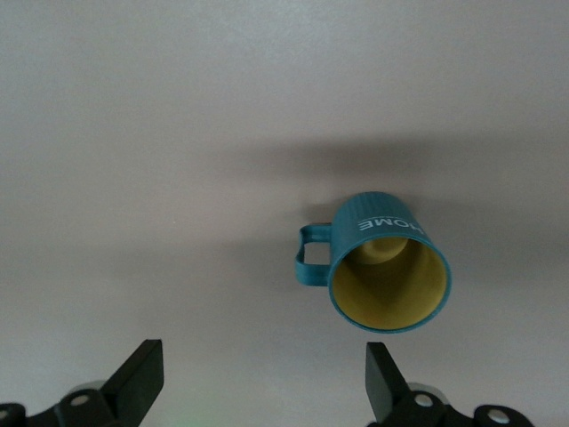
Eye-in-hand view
> Is the cup at (388, 271) left or right of the gripper, and by how much? A rough figure will do. Tell me briefly.
For the cup at (388, 271): 4 inches to the right.
> Tell me how much farther the gripper must advance to line up with the cup at (388, 271). A rough figure will do. Tell me briefly.
About 6 inches along the axis.
